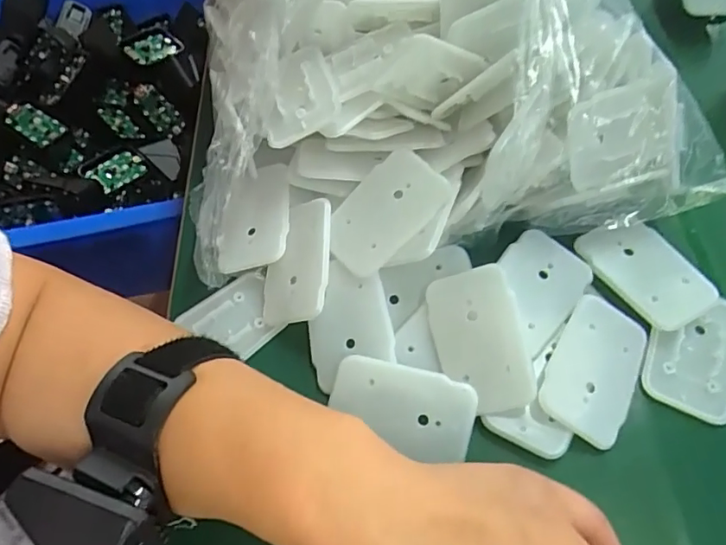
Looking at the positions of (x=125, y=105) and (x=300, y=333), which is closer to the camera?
(x=300, y=333)

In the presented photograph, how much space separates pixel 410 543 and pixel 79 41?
0.631m

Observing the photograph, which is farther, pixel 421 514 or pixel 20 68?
pixel 20 68

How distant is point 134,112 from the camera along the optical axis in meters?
0.590

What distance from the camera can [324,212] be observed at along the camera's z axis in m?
0.289

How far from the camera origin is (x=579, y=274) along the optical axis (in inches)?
11.00

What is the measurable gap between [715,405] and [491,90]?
0.188 m

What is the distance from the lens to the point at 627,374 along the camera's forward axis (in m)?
0.257

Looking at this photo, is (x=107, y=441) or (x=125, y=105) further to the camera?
(x=125, y=105)

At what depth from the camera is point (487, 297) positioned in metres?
0.261

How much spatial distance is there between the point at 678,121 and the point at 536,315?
11.9 centimetres

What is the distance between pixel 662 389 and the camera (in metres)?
0.256

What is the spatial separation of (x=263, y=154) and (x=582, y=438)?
0.746ft

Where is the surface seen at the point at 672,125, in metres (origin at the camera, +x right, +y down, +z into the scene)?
(0.153, -0.072, 0.263)

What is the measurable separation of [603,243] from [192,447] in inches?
9.09

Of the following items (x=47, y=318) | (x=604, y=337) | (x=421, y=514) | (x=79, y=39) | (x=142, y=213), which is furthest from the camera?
(x=79, y=39)

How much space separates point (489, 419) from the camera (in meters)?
0.254

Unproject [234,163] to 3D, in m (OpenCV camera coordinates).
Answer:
(-0.066, -0.056, 0.276)

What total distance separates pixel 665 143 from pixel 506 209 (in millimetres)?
83

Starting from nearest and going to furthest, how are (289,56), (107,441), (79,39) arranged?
(107,441)
(289,56)
(79,39)

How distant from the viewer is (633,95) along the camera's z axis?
0.845ft

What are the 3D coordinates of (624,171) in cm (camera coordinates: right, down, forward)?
(13.1, -5.0, 26.7)

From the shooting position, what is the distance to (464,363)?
0.261 meters
